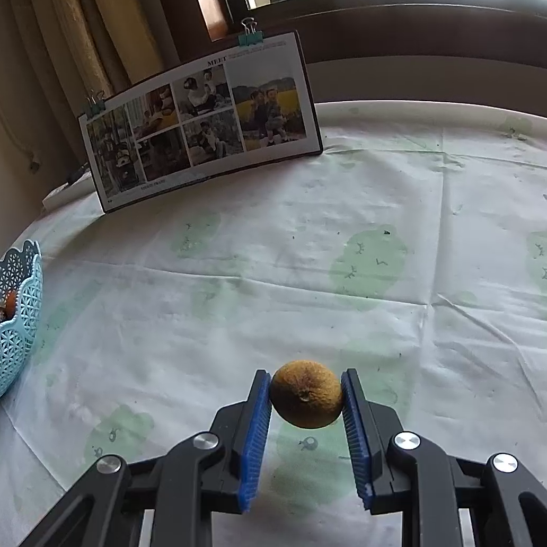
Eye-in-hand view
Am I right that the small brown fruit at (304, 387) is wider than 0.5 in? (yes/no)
Yes.
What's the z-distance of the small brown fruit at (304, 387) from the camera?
Roughly 0.11 m.
